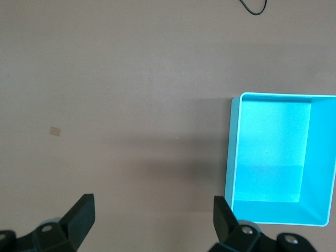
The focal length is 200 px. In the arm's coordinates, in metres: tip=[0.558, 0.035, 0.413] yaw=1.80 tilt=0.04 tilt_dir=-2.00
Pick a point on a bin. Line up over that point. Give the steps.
Bin: at (231, 152)
Spot straight below the gripper: (169, 134)
Error right in the image ≈ 0.166 m
Error up in the image ≈ -0.044 m
Image right, in the arm's axes = (cos(yaw), sin(yaw)) = (cos(1.80), sin(1.80)) = (-0.227, 0.974)
Image up, in the arm's axes = (-sin(yaw), cos(yaw)) = (-0.974, -0.227)
Move = error right × image right + error up × image up = 0.166 × (-0.227, 0.974) + (-0.044) × (-0.974, -0.227) = (0.005, 0.172) m
New position = tip + move = (0.558, 0.035) + (0.005, 0.172) = (0.563, 0.207) m
Length of the move = √(0.005² + 0.172²) = 0.172 m
Lined up before the move (within 0.02 m)? 0.172 ≥ 0.02, so no
